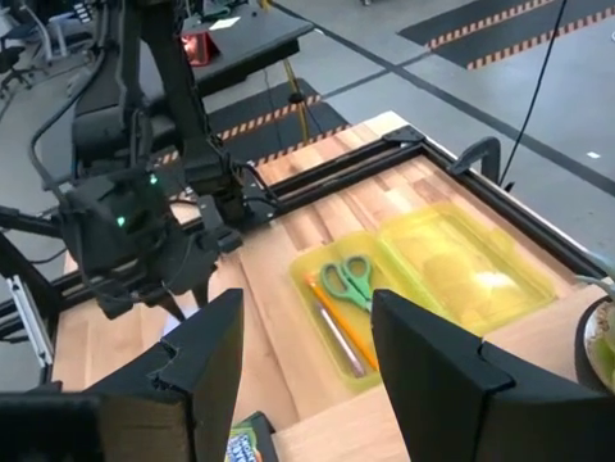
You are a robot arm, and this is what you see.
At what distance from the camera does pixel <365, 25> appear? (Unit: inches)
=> 150.3 inches
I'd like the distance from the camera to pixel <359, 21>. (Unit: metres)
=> 3.935 metres
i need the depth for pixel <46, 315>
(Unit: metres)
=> 0.676 metres
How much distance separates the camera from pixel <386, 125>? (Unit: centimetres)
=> 89.2 centimetres
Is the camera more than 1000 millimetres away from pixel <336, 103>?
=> yes
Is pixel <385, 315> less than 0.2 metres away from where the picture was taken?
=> yes
